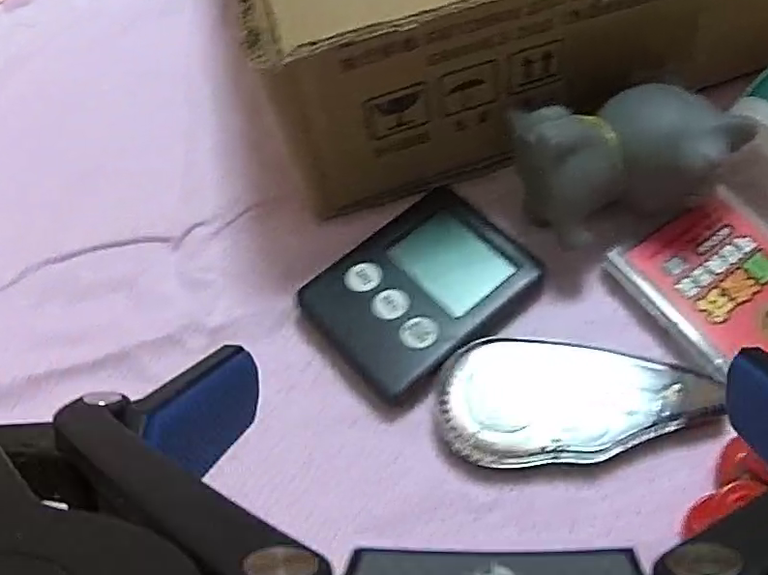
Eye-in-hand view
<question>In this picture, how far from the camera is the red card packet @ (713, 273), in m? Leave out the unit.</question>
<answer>0.23</answer>
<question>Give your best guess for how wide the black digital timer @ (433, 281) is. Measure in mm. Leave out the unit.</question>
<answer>68</answer>
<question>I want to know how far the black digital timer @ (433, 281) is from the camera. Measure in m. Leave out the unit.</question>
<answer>0.23</answer>
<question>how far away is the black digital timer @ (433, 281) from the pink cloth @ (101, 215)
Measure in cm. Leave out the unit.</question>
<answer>14</answer>
